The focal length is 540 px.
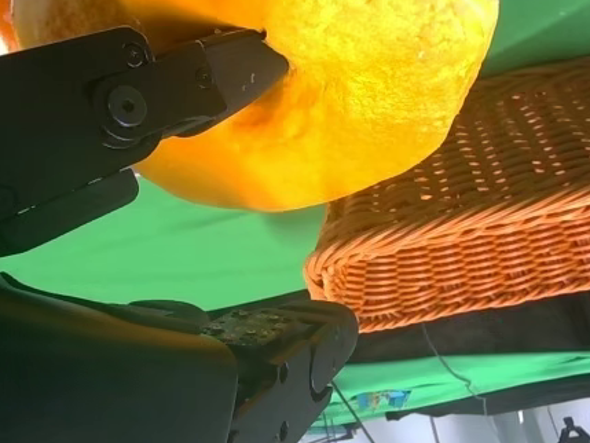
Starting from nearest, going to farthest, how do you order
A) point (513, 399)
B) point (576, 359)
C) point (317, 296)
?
point (317, 296), point (576, 359), point (513, 399)

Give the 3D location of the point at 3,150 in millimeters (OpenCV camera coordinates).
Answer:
(-39, -10, 68)

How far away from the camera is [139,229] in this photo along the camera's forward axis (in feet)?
1.183

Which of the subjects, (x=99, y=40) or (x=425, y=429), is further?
(x=425, y=429)

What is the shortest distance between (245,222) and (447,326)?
21.76 inches

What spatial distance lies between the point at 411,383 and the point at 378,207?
692 millimetres

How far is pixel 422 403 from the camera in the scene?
3.416 feet

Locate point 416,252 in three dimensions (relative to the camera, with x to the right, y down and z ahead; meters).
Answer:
(0.085, 0.022, 0.389)

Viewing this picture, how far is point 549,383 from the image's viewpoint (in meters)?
1.155

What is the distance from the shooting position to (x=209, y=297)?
0.532m

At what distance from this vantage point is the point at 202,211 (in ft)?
1.168

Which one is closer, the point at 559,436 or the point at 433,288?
the point at 433,288

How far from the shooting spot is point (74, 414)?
0.188 ft

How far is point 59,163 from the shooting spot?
0.242 ft

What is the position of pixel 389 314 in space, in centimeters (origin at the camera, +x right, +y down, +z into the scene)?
(6.7, 6.7, 39.2)

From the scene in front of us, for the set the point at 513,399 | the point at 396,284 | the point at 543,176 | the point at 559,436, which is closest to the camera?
the point at 543,176

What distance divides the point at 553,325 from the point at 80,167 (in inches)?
34.22

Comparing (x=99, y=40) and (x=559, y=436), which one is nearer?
(x=99, y=40)

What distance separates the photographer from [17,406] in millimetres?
53

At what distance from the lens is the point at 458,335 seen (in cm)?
83.6

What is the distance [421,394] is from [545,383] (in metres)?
0.362

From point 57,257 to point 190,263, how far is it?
108 mm

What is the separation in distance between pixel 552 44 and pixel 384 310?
8.04 inches
